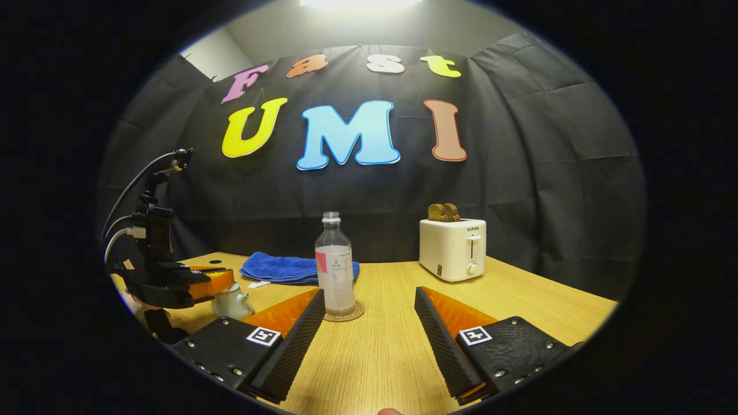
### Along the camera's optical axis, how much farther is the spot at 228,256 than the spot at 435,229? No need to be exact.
16 cm farther.

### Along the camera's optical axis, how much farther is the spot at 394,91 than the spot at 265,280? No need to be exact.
24 cm farther.

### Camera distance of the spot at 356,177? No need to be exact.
I'd estimate 57 cm.

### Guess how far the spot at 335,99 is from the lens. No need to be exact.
Roughly 60 cm.

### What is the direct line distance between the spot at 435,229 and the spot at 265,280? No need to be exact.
Around 43 cm.

